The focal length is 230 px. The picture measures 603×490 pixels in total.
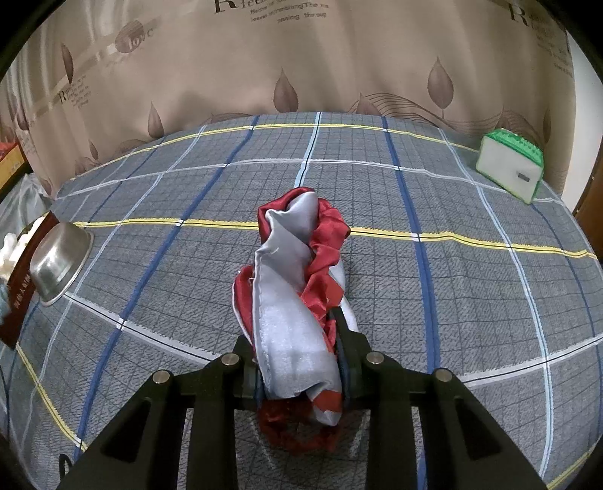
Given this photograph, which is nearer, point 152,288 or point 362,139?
point 152,288

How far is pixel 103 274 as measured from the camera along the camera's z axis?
16.6 centimetres

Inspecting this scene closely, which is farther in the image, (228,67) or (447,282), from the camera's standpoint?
(228,67)

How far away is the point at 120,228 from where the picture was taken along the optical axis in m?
0.212

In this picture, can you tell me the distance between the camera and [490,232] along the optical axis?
0.163 m

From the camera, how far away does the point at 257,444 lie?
8.5cm

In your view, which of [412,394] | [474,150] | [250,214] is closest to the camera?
[412,394]

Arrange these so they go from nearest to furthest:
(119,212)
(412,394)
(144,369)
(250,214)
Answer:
(412,394) < (144,369) < (250,214) < (119,212)

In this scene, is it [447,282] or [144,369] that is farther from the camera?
[447,282]

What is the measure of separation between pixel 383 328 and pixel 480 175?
274 millimetres

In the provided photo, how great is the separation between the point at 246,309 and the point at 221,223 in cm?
12.8

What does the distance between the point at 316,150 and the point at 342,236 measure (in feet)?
0.662

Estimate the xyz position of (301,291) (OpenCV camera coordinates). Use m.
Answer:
(0.001, 0.014, 0.092)

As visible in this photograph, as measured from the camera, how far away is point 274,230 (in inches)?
3.58

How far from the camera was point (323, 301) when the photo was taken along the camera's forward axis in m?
0.094

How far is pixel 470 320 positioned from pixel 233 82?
45.3cm

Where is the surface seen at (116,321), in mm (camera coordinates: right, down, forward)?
(-143, 51, 133)

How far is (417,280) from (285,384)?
0.112 meters

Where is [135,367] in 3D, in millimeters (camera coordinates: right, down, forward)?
(-108, 73, 110)

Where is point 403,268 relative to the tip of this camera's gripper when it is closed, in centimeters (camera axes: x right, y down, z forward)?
(6.9, -2.7, 1.8)

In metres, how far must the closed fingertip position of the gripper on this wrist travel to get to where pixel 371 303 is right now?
0.043

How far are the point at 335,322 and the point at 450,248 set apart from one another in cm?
12.6

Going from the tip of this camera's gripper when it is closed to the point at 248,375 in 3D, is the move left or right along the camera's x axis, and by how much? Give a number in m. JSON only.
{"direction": "left", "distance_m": 0.019}

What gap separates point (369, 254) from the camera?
0.157m

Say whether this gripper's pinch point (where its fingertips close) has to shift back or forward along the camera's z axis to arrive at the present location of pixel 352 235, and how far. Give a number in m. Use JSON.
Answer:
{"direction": "forward", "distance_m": 0.041}

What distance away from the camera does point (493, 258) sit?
14.4 cm

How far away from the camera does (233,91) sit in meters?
0.323
